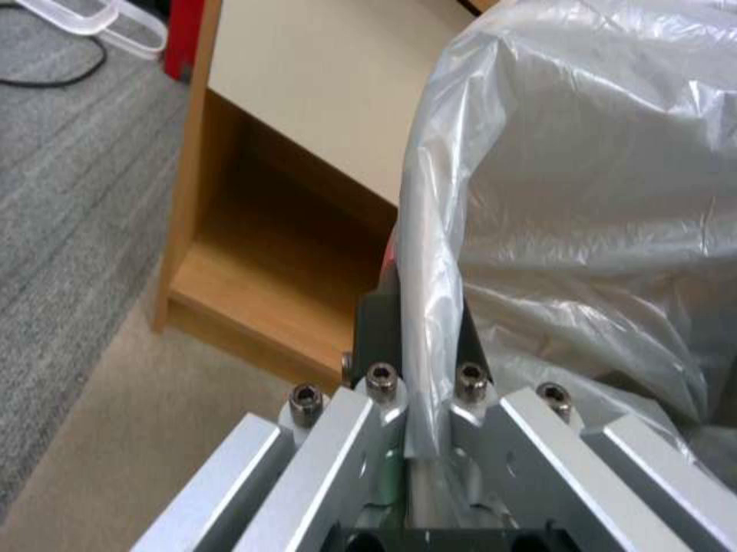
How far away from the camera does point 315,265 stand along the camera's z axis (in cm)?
60.4

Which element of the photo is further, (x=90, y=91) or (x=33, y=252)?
(x=90, y=91)

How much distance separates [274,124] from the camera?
0.343 m

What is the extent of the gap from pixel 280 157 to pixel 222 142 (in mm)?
221

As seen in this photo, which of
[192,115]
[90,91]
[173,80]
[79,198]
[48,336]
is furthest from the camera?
[173,80]

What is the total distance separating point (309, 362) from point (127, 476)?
220 mm

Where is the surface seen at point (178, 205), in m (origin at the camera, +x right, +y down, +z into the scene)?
(-0.198, -0.055, 0.389)

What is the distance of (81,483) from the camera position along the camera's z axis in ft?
1.196

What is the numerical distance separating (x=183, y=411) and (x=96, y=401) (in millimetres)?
89

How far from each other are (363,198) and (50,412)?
52.0 cm

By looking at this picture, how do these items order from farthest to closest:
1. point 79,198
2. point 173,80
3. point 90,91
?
point 173,80 > point 90,91 > point 79,198

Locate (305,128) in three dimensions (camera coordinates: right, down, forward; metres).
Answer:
(-0.058, -0.101, 0.344)

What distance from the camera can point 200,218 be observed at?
1.644ft

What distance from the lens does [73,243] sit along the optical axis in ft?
1.629

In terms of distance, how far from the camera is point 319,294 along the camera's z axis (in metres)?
0.576

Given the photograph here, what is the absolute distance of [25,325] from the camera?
0.416 meters

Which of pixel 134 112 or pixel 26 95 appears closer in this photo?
pixel 26 95

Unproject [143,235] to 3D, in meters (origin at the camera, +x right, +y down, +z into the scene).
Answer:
(-0.336, -0.045, 0.556)

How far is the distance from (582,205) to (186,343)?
0.478 metres

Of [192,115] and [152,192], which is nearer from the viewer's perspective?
[192,115]

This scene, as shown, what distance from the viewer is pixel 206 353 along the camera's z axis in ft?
1.650

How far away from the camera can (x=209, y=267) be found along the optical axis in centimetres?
49.7

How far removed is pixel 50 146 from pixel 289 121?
18.29 inches
